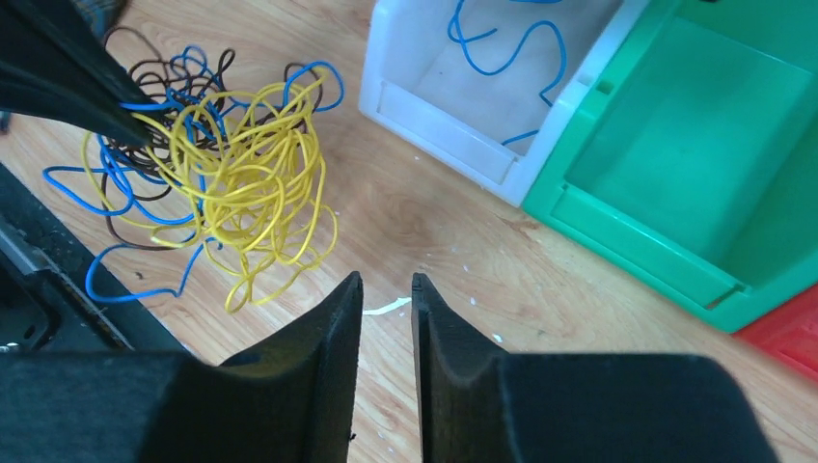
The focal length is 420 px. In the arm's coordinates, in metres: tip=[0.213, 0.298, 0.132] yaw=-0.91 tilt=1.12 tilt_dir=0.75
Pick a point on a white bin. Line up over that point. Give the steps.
White bin: pixel (453, 130)
Spot straight below the gripper: (430, 304)
Offset right in the image ~ 0.020 m
Offset up in the image ~ 0.096 m
Image right, in the arm's axes = (cos(yaw), sin(yaw)) = (cos(-0.91), sin(-0.91)) = (0.614, -0.790)
Image up, in the arm's axes = (-sin(yaw), cos(yaw)) = (0.790, 0.614)
Move = offset right * image right + offset up * image up = 0.020 * (0.614, -0.790) + 0.096 * (0.790, 0.614) = (0.088, 0.043) m
New position = tip + move = (0.213, 0.298) + (0.088, 0.043) = (0.301, 0.341) m
Distance to move = sqrt(0.088**2 + 0.043**2) = 0.098 m
Lined up to begin with (within 0.02 m)? 0.098 >= 0.02, so no
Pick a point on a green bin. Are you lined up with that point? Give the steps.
Green bin: pixel (675, 145)
Spot straight below the gripper: (430, 304)
Offset right in the image ~ 0.153 m
Offset up in the image ~ 0.095 m
Image right, in the arm's axes = (cos(yaw), sin(yaw)) = (cos(-0.91), sin(-0.91)) = (0.614, -0.790)
Image up, in the arm's axes = (-sin(yaw), cos(yaw)) = (0.790, 0.614)
Move = offset right * image right + offset up * image up = 0.153 * (0.614, -0.790) + 0.095 * (0.790, 0.614) = (0.169, -0.063) m
New position = tip + move = (0.213, 0.298) + (0.169, -0.063) = (0.382, 0.235) m
Distance to move = sqrt(0.169**2 + (-0.063)**2) = 0.180 m
Lined up (within 0.02 m)? 0.180 >= 0.02, so no
